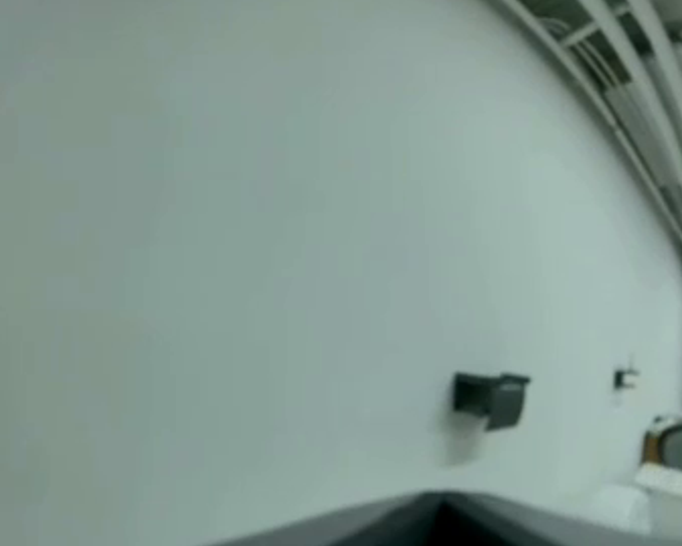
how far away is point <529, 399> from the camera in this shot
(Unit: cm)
71.7 cm
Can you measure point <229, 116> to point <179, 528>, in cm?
68.9 cm
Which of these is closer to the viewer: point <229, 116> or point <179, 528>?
Point <179, 528>
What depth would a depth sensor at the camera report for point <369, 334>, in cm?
57.3 cm
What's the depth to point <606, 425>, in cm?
90.2 cm
